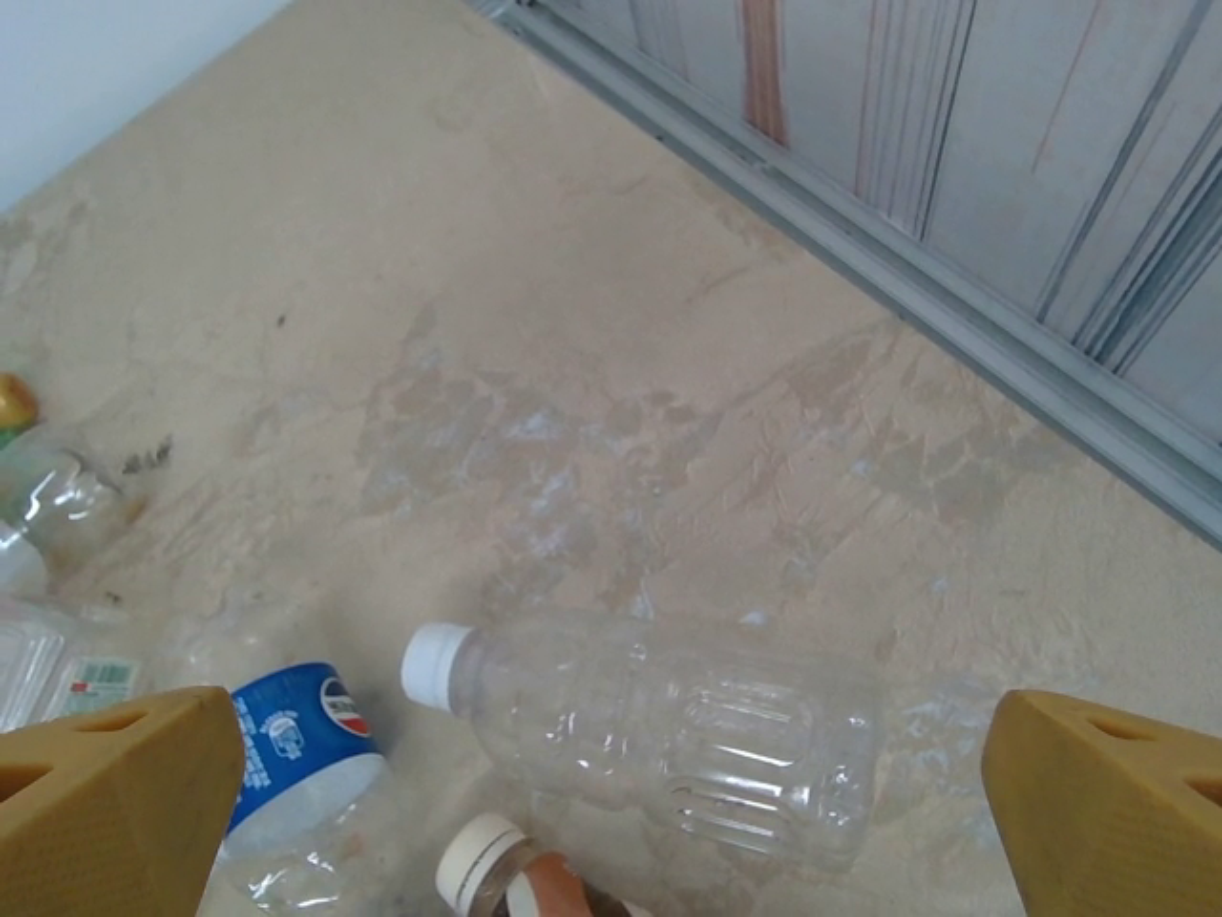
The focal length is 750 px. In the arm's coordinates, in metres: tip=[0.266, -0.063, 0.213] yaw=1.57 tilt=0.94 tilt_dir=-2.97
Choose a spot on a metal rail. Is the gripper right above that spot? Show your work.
Metal rail: pixel (898, 287)
Spot straight below the gripper: (725, 778)
Offset right in the image ≈ 0.091 m
Offset up in the image ≈ 0.223 m
Image right, in the arm's axes = (cos(yaw), sin(yaw)) = (cos(1.57), sin(1.57)) = (0.001, 1.000)
Image up, in the arm's axes = (-sin(yaw), cos(yaw)) = (-1.000, 0.001)
Move = offset right × image right + offset up × image up = 0.091 × (0.001, 1.000) + 0.223 × (-1.000, 0.001) = (-0.223, 0.091) m
New position = tip + move = (0.266, -0.063) + (-0.223, 0.091) = (0.043, 0.028) m
Distance to move = √((-0.223)² + 0.091²) = 0.241 m
Lined up (within 0.02 m)? 0.241 ≥ 0.02, so no
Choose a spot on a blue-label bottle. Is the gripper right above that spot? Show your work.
Blue-label bottle: pixel (296, 736)
Spot straight below the gripper: (725, 778)
Offset right in the image ≈ -0.147 m
Offset up in the image ≈ 0.014 m
Image right, in the arm's axes = (cos(yaw), sin(yaw)) = (cos(1.57), sin(1.57)) = (0.001, 1.000)
Image up, in the arm's axes = (-sin(yaw), cos(yaw)) = (-1.000, 0.001)
Move = offset right × image right + offset up × image up = -0.147 × (0.001, 1.000) + 0.014 × (-1.000, 0.001) = (-0.014, -0.147) m
New position = tip + move = (0.266, -0.063) + (-0.014, -0.147) = (0.252, -0.210) m
Distance to move = √((-0.014)² + (-0.147)²) = 0.148 m
Lined up (within 0.02 m)? 0.148 ≥ 0.02, so no
